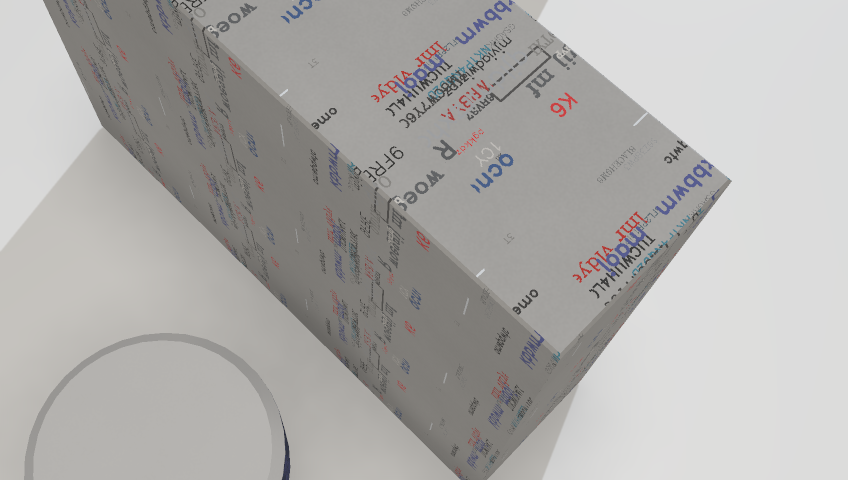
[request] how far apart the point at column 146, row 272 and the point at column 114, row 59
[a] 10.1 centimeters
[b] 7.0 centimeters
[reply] [a]
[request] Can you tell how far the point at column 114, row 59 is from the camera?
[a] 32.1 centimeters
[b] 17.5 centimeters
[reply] [a]
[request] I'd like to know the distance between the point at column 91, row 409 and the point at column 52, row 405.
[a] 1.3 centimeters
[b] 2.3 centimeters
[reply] [a]
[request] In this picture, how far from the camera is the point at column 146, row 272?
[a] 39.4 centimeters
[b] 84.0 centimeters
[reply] [a]
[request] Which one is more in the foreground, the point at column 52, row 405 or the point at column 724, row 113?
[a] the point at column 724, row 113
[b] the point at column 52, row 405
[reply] [b]
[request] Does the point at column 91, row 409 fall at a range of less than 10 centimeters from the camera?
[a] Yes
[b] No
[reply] [b]
